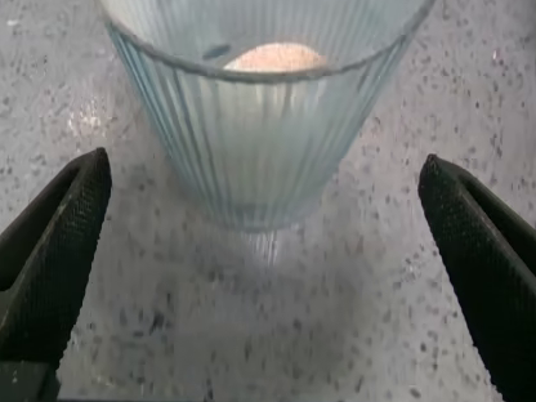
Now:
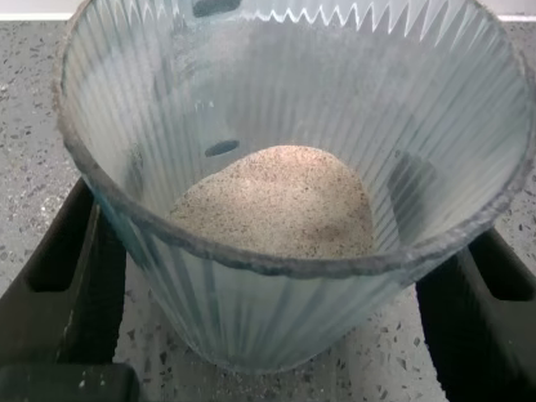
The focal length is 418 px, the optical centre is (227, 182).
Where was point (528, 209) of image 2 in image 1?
[485, 89]
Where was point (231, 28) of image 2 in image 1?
out of view
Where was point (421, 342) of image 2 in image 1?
[391, 199]
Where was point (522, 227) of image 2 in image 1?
[478, 104]
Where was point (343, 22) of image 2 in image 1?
out of view
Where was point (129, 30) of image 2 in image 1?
out of view
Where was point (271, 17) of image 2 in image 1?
out of view
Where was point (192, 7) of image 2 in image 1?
out of view
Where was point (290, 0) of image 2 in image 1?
out of view
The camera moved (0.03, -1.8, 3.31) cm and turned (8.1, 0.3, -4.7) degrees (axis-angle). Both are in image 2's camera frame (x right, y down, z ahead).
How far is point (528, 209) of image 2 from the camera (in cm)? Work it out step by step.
In image 1: (485, 89)
Lens distortion: small
Corrected for the turn = (485, 89) rotated by (-8.1, -0.3, 4.7) degrees = (482, 170)
Disparity in x = 482 - 528 = -46 px
Pixels from centre = 482 - 227 = 255 px
Depth = (focal length * move right - pixels from centre * move ahead) / disparity = (418 * 0.03 - 255 * 3.31) / (-46) = (12.54 - 844.05) / (-46) = -831.51 / (-46) = 18.1 cm
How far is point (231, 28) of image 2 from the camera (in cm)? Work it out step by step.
In image 1: out of view, so can't triangulate
Depth ~ 12.6 cm
